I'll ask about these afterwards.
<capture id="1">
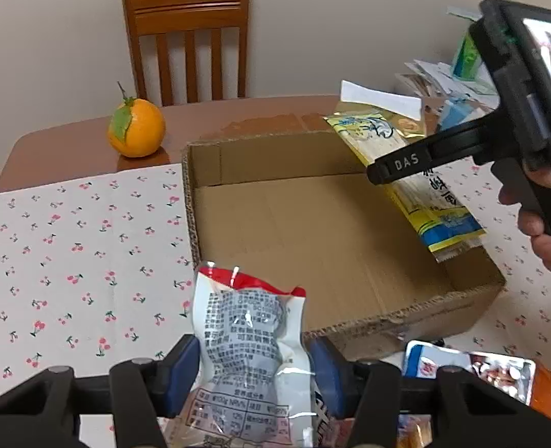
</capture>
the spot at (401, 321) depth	26.2 centimeters
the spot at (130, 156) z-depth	49.1 centimeters
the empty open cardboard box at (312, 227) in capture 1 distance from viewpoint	40.9 centimeters
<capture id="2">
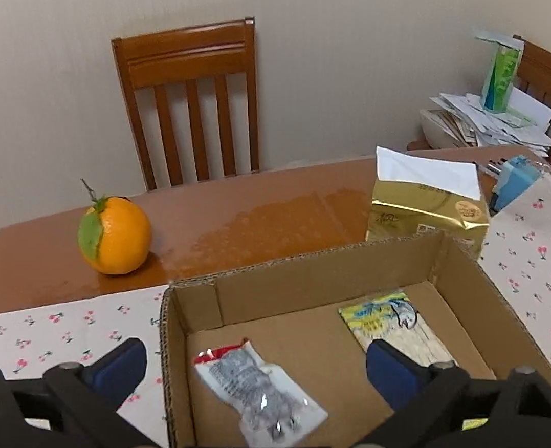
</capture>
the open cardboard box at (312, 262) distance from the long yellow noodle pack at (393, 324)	8.9 centimeters
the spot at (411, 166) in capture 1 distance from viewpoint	22.9 centimeters
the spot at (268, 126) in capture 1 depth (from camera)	59.0 centimeters
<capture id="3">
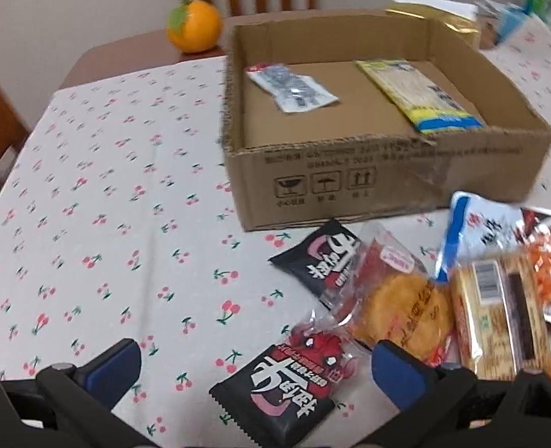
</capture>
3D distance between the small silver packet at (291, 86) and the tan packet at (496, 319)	28.4 centimeters
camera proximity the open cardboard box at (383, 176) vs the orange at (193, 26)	The open cardboard box
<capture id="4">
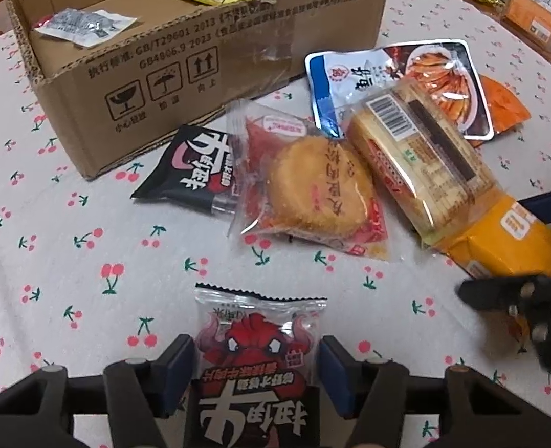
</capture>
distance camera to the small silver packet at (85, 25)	26.5 centimeters
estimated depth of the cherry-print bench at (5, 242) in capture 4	18.3 centimeters
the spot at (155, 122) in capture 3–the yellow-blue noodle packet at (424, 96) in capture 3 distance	28.5 centimeters
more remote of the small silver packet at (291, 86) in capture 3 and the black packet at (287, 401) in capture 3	The small silver packet
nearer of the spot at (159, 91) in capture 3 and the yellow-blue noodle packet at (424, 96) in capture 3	The yellow-blue noodle packet at (424, 96) in capture 3
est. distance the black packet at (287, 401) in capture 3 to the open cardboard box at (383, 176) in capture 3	15.8 centimeters
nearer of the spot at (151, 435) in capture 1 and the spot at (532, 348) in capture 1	The spot at (151, 435) in capture 1
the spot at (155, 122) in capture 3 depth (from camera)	39.7 centimeters
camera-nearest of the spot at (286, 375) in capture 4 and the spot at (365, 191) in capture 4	The spot at (286, 375) in capture 4
